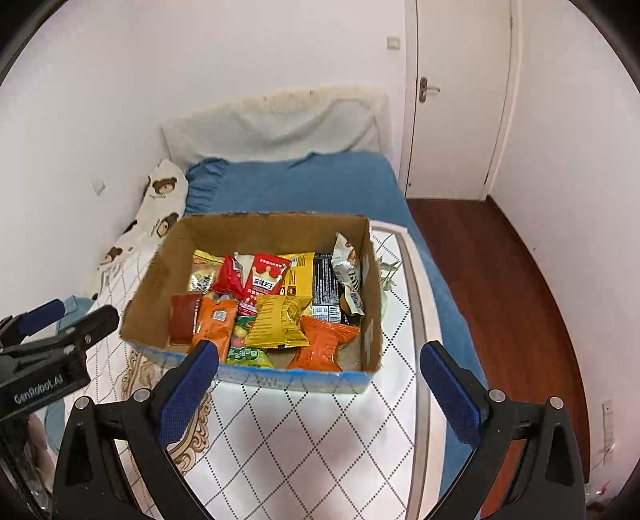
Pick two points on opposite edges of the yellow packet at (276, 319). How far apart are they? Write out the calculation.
Real span: about 7.2 cm
Opposite edges: (276, 347), (277, 294)
Apparent span = sqrt((277 - 276)^2 + (347 - 294)^2) = 53 px
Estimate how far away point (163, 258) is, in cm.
35.7
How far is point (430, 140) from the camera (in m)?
1.47
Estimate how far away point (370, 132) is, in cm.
138.5
